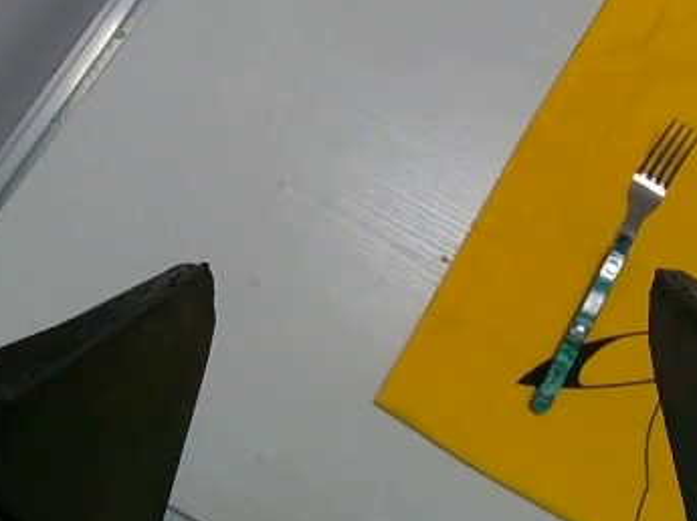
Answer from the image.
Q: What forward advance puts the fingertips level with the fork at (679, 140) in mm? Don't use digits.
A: Two hundred ninety-six millimetres
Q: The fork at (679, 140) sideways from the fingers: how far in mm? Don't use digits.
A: One hundred fifty-eight millimetres to the right
